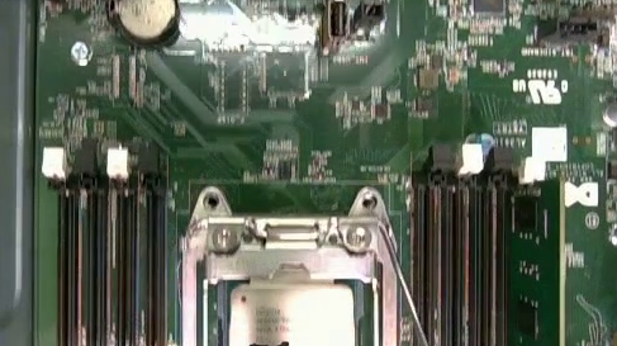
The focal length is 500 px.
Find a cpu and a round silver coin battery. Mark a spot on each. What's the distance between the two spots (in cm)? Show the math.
Cpu: at (297, 327), depth ≈ 17.3 cm
Round silver coin battery: at (145, 9), depth ≈ 17.6 cm
Gap across the image ≈ 12.3 cm
Depth gap = 17.6 - 17.3 = 0.3 cm
Straight-line distance = √(gap across the image² + depth gap²) = √(12.3² + 0.3²) = 12.3 cm
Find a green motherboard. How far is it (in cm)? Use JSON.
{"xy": [261, 99], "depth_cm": 18.3}
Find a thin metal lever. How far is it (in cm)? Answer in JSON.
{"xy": [413, 314], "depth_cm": 18.0}
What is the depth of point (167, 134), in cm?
18.2
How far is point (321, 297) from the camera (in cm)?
17.4
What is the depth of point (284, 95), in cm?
18.3
